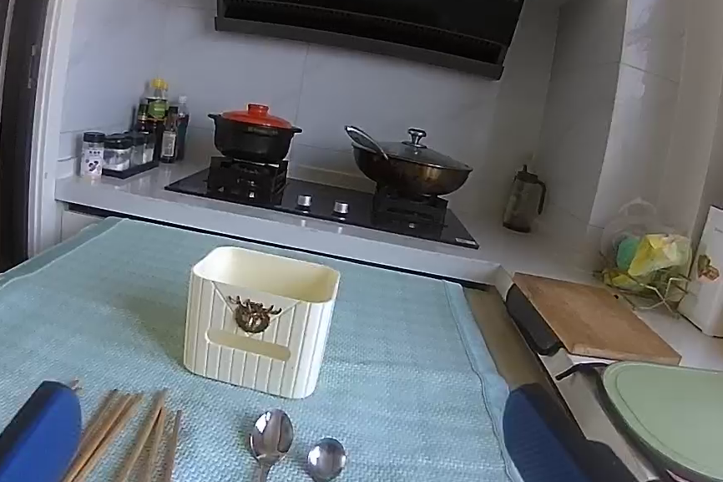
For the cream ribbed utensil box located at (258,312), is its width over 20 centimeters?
No.

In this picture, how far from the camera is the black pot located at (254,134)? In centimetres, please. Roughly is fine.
129

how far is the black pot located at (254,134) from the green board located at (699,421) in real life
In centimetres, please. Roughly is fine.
113

